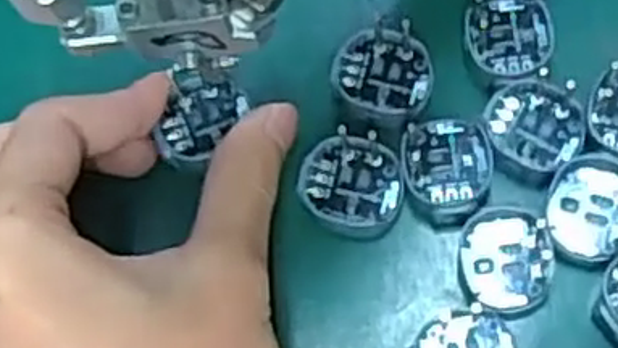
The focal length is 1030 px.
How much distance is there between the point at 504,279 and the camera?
0.28 m

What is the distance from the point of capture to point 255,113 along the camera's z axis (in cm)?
28.9

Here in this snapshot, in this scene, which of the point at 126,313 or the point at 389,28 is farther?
the point at 389,28

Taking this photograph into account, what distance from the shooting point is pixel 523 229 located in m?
0.28

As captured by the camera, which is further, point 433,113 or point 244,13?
point 433,113

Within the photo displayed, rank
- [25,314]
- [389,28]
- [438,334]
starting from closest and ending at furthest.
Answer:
[25,314] → [438,334] → [389,28]

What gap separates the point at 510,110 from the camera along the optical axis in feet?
0.94

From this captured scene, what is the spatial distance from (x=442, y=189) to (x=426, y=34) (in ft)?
0.15

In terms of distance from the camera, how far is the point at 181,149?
0.971 feet

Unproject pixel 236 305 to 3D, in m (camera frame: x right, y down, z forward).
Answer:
(-0.017, 0.031, 0.245)

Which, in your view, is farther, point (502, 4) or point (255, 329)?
point (502, 4)

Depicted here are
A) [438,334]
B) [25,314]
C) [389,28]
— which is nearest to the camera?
[25,314]

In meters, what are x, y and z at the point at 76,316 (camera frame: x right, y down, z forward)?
(-0.050, 0.031, 0.229)

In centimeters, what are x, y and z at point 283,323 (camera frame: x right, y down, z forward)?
(-0.7, 4.0, 27.7)

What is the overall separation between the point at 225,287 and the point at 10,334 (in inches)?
1.92

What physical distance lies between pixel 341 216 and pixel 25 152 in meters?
0.09

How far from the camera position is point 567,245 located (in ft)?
0.90

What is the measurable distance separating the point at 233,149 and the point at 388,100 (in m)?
0.05

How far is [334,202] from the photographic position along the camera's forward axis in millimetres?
286

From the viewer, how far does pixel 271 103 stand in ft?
0.96

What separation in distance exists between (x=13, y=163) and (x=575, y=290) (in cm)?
14.6

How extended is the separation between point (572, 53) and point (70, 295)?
0.523 feet

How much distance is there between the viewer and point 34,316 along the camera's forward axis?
228mm
